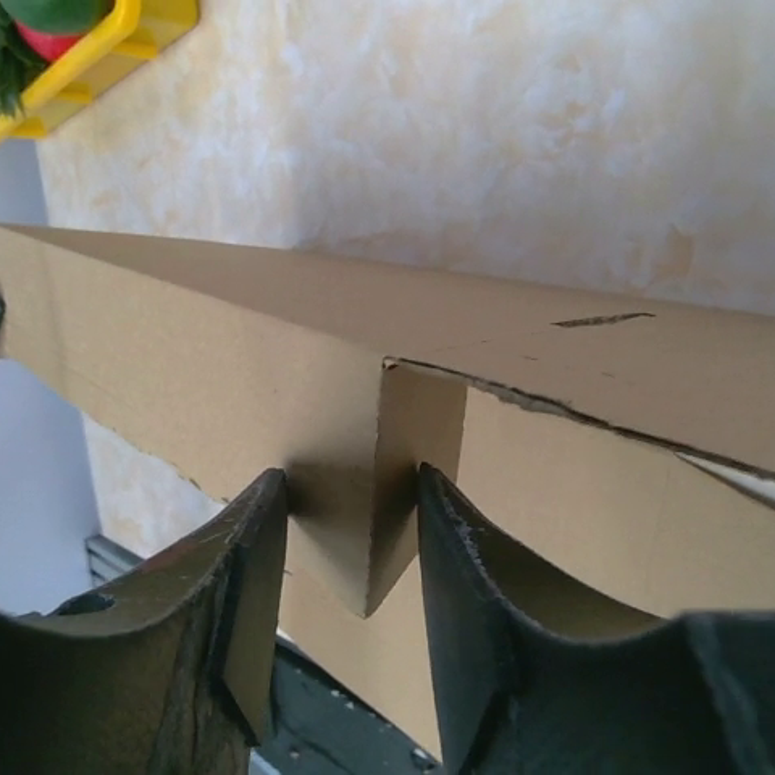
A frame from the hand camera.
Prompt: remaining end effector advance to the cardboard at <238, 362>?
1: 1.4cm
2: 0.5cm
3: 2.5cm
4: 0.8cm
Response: 3

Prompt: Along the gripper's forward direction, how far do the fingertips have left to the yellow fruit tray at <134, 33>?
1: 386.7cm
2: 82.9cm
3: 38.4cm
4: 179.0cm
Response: 3

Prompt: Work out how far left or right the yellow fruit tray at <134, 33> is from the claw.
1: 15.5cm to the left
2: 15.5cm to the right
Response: 1

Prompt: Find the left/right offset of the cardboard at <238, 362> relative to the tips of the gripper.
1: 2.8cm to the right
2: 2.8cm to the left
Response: 2

